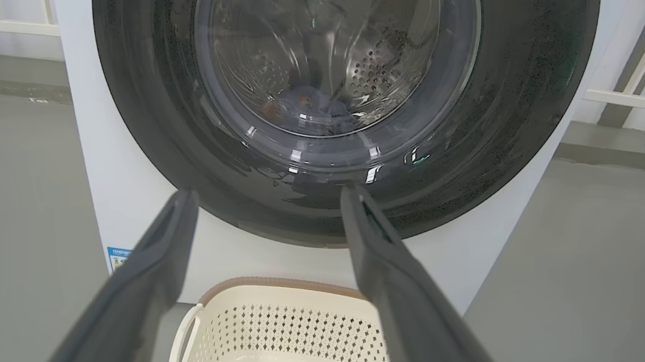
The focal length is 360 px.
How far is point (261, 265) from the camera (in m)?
0.515
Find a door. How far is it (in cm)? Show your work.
Location: (148, 61)
Edge pixels: (101, 62), (587, 62)
Span in the image = 587 - 101 = 486 px
Real span ≈ 45.1 cm
Depth = focal length · real span / span in the image = 360 · 45.1 / 486 = 33.4 cm
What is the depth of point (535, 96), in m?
0.334
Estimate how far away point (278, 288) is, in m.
0.494
